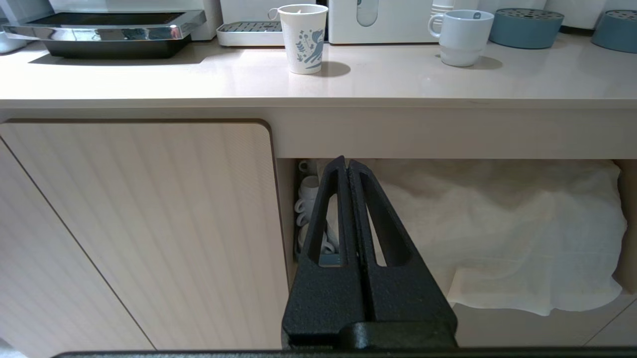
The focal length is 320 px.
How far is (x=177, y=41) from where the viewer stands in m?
0.587

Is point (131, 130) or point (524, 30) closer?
point (131, 130)

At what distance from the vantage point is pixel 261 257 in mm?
650

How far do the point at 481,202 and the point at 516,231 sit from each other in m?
0.112

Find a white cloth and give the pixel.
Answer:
[502,233]

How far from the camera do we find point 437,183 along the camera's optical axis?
29.39 inches

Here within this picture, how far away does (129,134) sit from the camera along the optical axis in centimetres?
47.6

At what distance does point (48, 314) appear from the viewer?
2.692 ft

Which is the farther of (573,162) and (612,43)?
(573,162)

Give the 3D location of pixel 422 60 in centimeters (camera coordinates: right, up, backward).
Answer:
(17.7, 21.0, -56.3)

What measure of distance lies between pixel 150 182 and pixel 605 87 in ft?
2.347

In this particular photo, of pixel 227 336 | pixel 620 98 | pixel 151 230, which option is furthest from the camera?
pixel 227 336

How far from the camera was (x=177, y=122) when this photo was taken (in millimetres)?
464

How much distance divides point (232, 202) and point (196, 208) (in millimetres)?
68

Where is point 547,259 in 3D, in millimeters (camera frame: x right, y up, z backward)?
(518, -180, -738)

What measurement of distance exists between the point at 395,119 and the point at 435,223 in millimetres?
365

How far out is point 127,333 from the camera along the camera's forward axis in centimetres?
86.7

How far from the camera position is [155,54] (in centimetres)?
57.4
